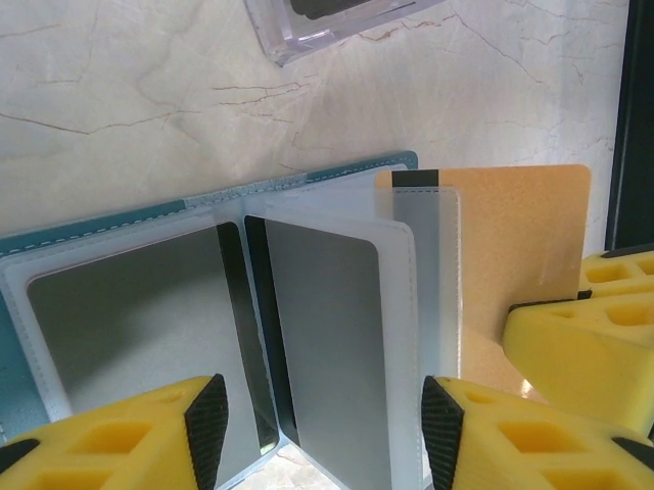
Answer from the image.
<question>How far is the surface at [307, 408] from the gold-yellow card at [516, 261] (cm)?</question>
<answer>Roughly 7.6 cm in a straight line.</answer>
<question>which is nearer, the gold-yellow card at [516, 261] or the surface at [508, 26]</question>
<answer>The gold-yellow card at [516, 261] is closer to the camera.</answer>
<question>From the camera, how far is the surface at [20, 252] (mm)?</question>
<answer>Depth: 89 mm.</answer>
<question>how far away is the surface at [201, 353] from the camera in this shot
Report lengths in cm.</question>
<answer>The depth is 11.8 cm.</answer>
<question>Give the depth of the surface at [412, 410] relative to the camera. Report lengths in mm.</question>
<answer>About 93 mm.</answer>
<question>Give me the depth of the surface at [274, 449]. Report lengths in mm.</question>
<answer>It's about 145 mm away.</answer>
